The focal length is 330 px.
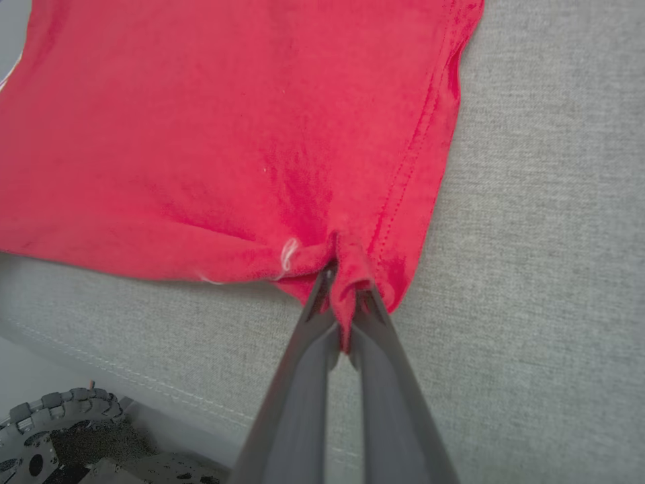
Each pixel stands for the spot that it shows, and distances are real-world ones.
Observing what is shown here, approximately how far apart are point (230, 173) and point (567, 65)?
17.0 cm

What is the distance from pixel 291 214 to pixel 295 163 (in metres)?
0.027

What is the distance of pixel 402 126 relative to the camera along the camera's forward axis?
15.6 centimetres

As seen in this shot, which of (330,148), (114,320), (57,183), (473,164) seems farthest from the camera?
(57,183)

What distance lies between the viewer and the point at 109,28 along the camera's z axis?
0.250 meters

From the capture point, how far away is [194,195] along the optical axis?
183 millimetres

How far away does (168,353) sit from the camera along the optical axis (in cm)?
17.9

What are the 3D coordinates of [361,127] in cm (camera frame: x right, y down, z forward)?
(1.9, -5.6, 16.1)

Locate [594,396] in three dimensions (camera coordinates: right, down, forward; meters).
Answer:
(0.095, 0.054, 0.110)

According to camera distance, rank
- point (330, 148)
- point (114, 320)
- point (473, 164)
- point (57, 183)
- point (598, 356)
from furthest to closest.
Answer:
point (57, 183)
point (114, 320)
point (330, 148)
point (473, 164)
point (598, 356)

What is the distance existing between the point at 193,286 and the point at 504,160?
0.160m

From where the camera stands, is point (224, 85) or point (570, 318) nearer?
point (570, 318)

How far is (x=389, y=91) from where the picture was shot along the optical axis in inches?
6.44

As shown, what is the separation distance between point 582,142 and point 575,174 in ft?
0.049

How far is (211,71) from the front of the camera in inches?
8.07

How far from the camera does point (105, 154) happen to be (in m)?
0.212

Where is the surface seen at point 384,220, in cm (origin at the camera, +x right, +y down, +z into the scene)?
(2.7, -1.0, 14.5)

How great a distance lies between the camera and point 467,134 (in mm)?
147

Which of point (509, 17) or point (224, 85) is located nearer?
point (509, 17)

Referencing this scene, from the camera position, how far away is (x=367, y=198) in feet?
0.492

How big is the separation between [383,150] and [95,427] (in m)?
0.556

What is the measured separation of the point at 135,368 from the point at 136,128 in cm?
14.7
